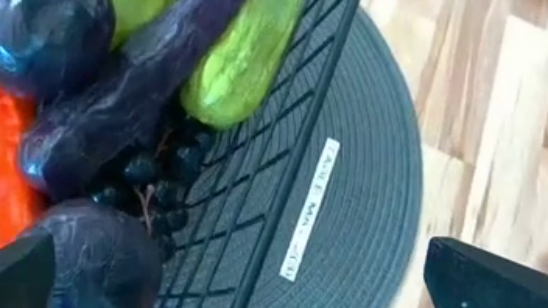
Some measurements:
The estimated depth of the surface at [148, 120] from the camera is 23.7 cm.
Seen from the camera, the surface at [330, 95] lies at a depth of 35.1 cm.
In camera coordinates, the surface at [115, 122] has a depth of 22.0 cm.
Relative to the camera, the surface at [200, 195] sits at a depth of 30.1 cm.
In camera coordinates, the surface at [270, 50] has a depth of 26.7 cm.
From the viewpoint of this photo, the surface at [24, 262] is 8.4 cm away.
